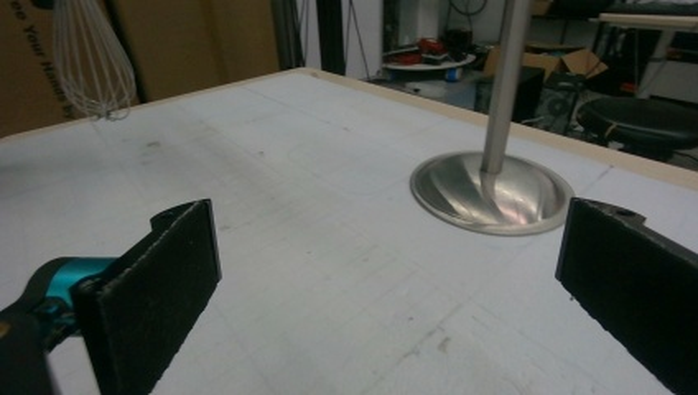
Prompt: Check whether the point at (624, 81) lies at a greater depth than the point at (581, 250). Answer yes or no.
Response: Yes

Prompt: Camera-to-point at (642, 372) range in m?
Response: I'd say 0.187 m.

Prompt: Work out how far the point at (144, 280) is from the camera's viewpoint. In m, please.
Response: About 0.061 m from the camera.

Prompt: Which is nearer to the camera, would you say: the point at (555, 35) or the point at (302, 315)?
Response: The point at (302, 315) is closer.

Prompt: Looking at this photo, what's the depth of the point at (255, 339) in m?
Response: 0.214 m or so.

